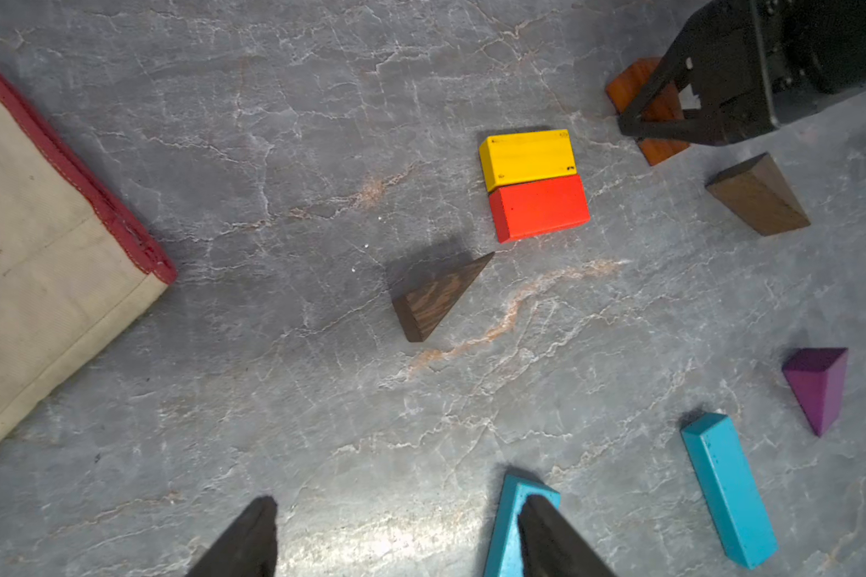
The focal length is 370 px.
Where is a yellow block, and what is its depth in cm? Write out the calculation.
Pixel: (520, 157)
Opposite edges: (522, 133), (532, 181)
Apparent size = √((532 − 522)² + (181 − 133)²) = 49 px
Real size ≈ 2.9 cm
Distance = focal length × real size / apparent size = 370 × 2.9 / 49 = 21.9 cm
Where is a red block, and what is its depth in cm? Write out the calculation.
Pixel: (546, 205)
Opposite edges: (493, 217), (584, 195)
Apparent size = √((584 − 493)² + (217 − 195)²) = 94 px
Real size ≈ 6.2 cm
Distance = focal length × real size / apparent size = 370 × 6.2 / 94 = 24.4 cm
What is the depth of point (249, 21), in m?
0.22
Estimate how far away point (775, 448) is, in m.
0.27
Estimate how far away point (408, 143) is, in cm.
23.2
